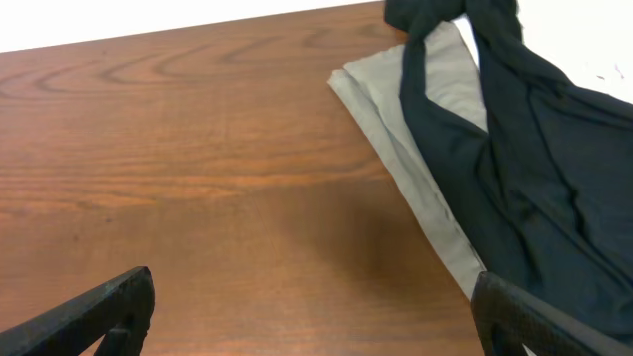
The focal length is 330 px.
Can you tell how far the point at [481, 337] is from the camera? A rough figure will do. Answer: ~9 centimetres.
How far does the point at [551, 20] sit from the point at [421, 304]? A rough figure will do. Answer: ~42 centimetres.
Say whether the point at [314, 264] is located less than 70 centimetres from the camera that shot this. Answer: Yes.
